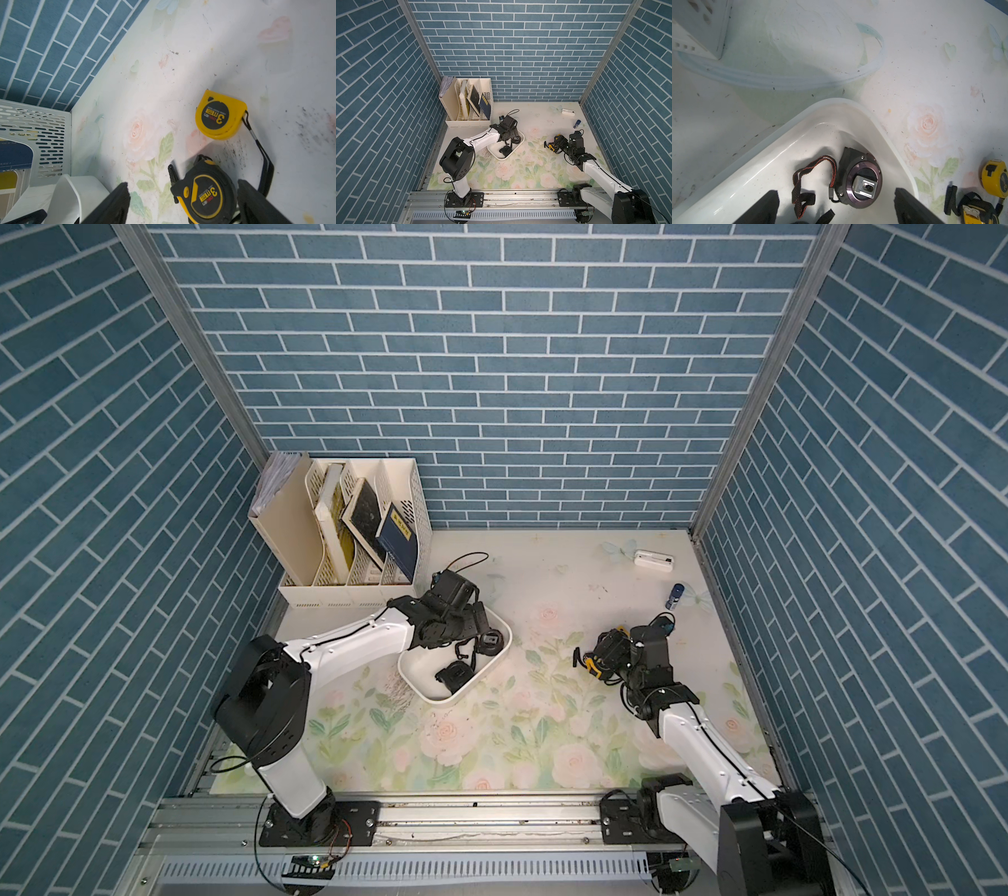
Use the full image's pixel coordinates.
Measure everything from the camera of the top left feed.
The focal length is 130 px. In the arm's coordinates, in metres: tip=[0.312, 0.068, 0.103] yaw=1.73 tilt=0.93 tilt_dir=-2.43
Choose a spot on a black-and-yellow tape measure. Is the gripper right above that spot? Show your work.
Black-and-yellow tape measure: pixel (205, 192)
Where the gripper would land: (214, 175)
Gap right in the picture ≈ -0.011 m
Gap up in the picture ≈ -0.017 m
Picture right, in the arm's axes = (cos(yaw), sin(yaw)) = (cos(1.73), sin(1.73)) = (-0.159, 0.987)
Picture up, in the arm's axes = (-sin(yaw), cos(yaw)) = (-0.987, -0.159)
Move = gap right · picture right + gap up · picture up = -0.011 · (-0.159, 0.987) + (-0.017) · (-0.987, -0.159) = (0.019, -0.008) m
New position = tip + move = (0.312, 0.068) + (0.019, -0.008) = (0.331, 0.060) m
Length of the move = √(0.019² + (-0.008)²) = 0.021 m
Lined up (within 0.02 m)? 0.021 ≥ 0.02, so no
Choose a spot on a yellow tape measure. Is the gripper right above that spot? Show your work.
Yellow tape measure: pixel (219, 116)
Where the gripper would land: (214, 175)
Gap right in the picture ≈ 0.010 m
Gap up in the picture ≈ 0.063 m
Picture right, in the arm's axes = (cos(yaw), sin(yaw)) = (cos(1.73), sin(1.73)) = (-0.159, 0.987)
Picture up, in the arm's axes = (-sin(yaw), cos(yaw)) = (-0.987, -0.159)
Move = gap right · picture right + gap up · picture up = 0.010 · (-0.159, 0.987) + 0.063 · (-0.987, -0.159) = (-0.064, 0.000) m
New position = tip + move = (0.312, 0.068) + (-0.064, 0.000) = (0.248, 0.068) m
Length of the move = √((-0.064)² + 0.000²) = 0.064 m
Lined up (within 0.02 m)? 0.064 ≥ 0.02, so no
